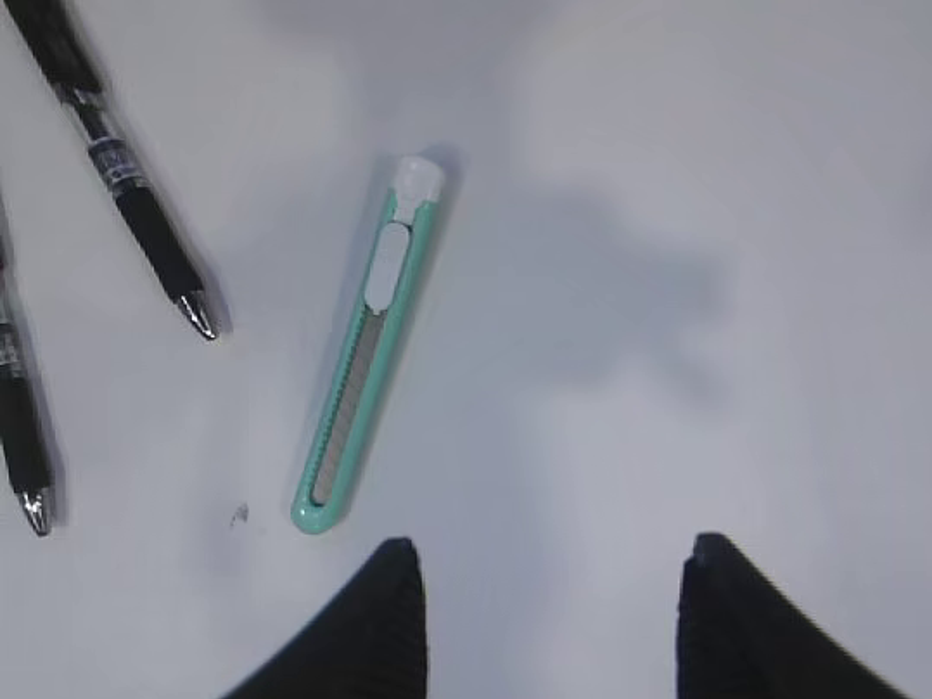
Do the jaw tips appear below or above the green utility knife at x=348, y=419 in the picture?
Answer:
below
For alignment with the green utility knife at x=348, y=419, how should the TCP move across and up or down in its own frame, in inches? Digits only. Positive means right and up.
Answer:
(-2.5, -2.1)
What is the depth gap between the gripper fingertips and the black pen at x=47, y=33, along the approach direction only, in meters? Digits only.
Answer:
0.205
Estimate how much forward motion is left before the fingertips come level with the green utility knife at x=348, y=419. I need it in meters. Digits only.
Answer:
0.151
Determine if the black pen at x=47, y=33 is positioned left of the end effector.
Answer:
yes
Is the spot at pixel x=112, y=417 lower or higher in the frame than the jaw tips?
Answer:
higher
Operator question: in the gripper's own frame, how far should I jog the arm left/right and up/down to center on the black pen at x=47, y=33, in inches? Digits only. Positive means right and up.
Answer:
(-6.3, 2.4)
